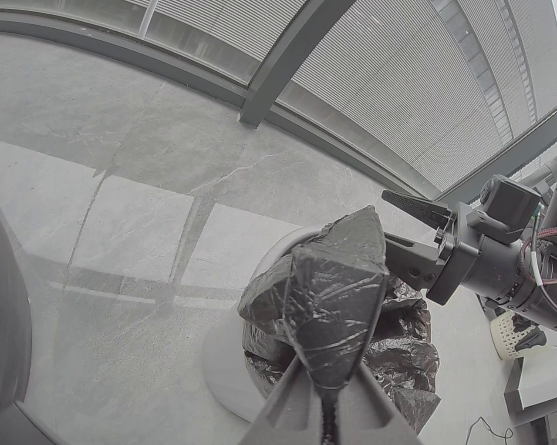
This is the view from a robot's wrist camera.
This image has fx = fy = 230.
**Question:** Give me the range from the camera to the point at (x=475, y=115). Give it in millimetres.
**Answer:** Relative to the camera, the point at (x=475, y=115) sits at a depth of 778 mm.

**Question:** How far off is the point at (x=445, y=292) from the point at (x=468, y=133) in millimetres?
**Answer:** A straight line from the point at (x=468, y=133) to the point at (x=445, y=292) would be 1273 mm long.

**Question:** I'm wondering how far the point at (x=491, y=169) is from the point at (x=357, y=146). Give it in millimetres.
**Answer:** A straight line from the point at (x=357, y=146) to the point at (x=491, y=169) would be 1054 mm long.

